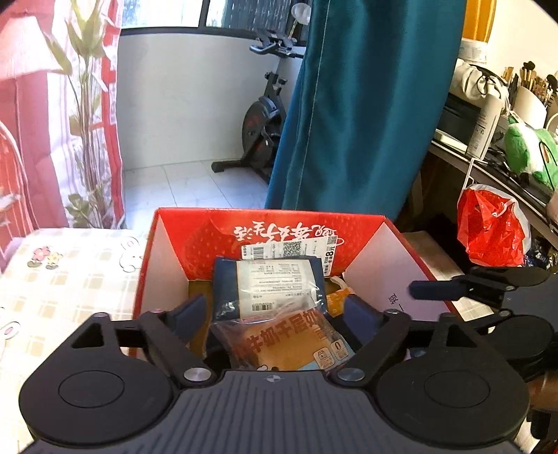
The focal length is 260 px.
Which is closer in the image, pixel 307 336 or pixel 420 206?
pixel 307 336

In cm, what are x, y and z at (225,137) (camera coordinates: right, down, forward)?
(-37.4, -75.5, 187.4)

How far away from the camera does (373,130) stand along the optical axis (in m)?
0.403

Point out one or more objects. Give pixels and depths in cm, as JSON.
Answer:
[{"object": "red box", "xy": [363, 230], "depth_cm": 34.7}, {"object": "dark blue packet", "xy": [265, 279], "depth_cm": 28.7}, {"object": "bread packet", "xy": [285, 341], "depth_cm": 22.4}]

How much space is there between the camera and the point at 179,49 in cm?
132.4

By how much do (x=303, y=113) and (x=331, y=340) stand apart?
322mm

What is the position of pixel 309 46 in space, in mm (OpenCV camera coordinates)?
(51, -279, 307)

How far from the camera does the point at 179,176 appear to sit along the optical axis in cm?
168.3

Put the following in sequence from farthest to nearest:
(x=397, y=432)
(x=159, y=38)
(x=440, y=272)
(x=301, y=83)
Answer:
(x=159, y=38), (x=440, y=272), (x=301, y=83), (x=397, y=432)

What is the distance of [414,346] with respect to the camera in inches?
3.18

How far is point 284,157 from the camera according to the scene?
453 millimetres

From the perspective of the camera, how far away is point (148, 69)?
131.2 centimetres

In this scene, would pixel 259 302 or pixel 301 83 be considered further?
pixel 301 83

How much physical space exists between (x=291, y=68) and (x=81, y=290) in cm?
156.6

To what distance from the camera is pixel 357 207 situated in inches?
20.29

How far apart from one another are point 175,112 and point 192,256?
5.490 feet

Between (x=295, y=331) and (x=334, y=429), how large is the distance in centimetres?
19.7

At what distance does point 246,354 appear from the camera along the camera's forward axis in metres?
0.219
